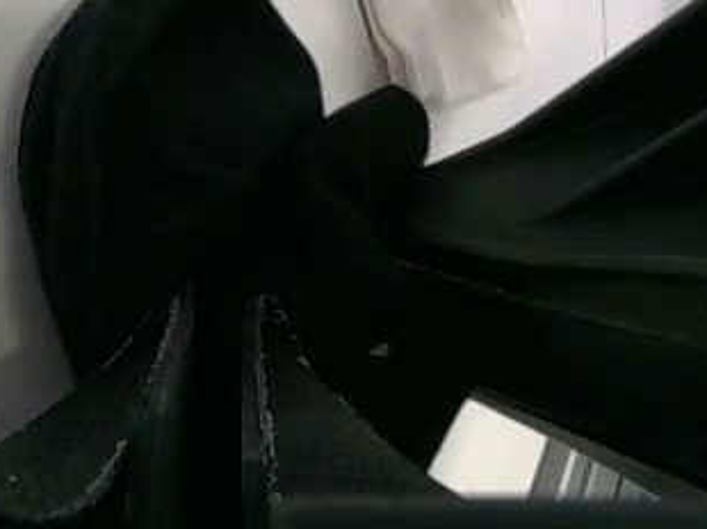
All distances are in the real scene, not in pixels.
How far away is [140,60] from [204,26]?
0.054 feet

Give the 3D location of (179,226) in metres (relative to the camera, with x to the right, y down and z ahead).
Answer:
(-0.028, -0.006, 0.143)

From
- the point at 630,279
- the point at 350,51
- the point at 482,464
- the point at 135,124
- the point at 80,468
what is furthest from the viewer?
the point at 482,464

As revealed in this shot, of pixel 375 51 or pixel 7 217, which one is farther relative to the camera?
pixel 375 51

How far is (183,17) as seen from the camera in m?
0.147

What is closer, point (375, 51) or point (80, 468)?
point (80, 468)

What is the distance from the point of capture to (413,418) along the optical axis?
15.5 centimetres

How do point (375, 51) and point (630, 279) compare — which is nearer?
point (630, 279)

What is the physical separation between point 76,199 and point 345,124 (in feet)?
0.163

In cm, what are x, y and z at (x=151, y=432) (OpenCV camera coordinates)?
(-2.0, 1.6, 8.7)

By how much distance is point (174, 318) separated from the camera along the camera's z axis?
0.126m

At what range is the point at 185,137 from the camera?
0.147 m

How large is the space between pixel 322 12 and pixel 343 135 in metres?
0.055

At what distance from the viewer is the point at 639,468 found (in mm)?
146

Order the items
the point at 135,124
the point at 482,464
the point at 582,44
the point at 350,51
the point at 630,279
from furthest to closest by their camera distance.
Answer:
the point at 582,44 → the point at 482,464 → the point at 350,51 → the point at 135,124 → the point at 630,279

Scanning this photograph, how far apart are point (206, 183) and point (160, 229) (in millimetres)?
12

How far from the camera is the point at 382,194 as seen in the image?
16.1cm

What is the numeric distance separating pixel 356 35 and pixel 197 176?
0.262ft

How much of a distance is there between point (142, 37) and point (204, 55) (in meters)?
0.015

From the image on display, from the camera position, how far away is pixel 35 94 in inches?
5.16

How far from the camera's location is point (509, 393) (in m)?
0.159

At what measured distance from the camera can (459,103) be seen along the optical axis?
0.784ft

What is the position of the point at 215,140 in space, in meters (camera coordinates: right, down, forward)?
(-0.024, -0.021, 0.150)
